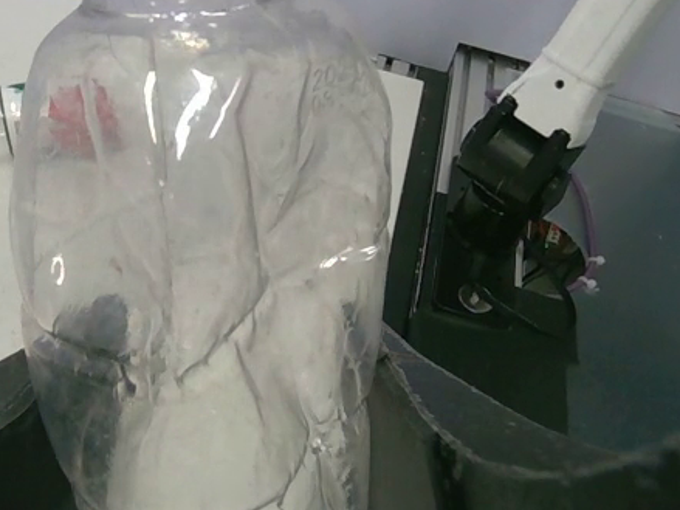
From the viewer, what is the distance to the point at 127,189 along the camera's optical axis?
7.2 centimetres

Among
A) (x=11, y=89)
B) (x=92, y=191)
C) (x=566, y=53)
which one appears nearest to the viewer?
(x=92, y=191)

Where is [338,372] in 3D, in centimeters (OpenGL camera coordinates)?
(-0.1, -1.6, -9.4)

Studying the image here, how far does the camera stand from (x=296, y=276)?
3.38 inches

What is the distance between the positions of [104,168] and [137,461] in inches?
1.42

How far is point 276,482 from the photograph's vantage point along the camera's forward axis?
0.291 ft

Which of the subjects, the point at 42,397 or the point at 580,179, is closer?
the point at 42,397

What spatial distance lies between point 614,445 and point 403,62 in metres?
0.498

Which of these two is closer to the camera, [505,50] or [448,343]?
[448,343]

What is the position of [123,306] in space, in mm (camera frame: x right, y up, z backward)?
(-25, -6, -75)

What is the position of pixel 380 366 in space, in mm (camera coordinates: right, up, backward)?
(6, -17, -106)

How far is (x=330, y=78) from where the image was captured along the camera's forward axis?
82mm

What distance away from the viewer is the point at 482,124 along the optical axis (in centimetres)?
53.9

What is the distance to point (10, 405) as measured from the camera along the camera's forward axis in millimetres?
81

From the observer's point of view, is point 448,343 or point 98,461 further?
point 448,343

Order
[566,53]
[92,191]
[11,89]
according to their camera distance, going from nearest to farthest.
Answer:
[92,191] → [566,53] → [11,89]

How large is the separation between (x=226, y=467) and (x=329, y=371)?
0.019m

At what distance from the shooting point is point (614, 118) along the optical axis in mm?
822

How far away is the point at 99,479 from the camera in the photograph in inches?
3.20

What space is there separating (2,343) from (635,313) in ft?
1.780

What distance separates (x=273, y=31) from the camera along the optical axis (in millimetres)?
75

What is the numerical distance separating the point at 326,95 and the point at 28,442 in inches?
2.21
